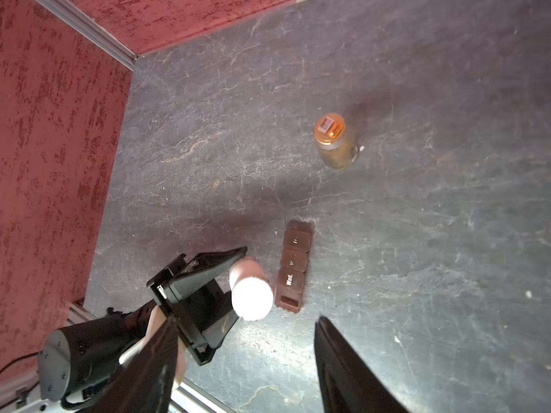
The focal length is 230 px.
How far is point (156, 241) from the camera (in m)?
0.55
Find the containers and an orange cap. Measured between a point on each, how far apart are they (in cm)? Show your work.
Containers: at (292, 266), depth ~ 35.4 cm
Orange cap: at (335, 141), depth ~ 28.2 cm
Offset across the image ~ 16.5 cm
Depth offset = 35.4 - 28.2 = 7.2 cm
Total distance = sqrt(offset across the image**2 + depth offset**2) = sqrt(16.5**2 + 7.2**2) = 18.0 cm
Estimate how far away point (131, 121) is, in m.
0.68
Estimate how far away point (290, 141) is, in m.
0.41
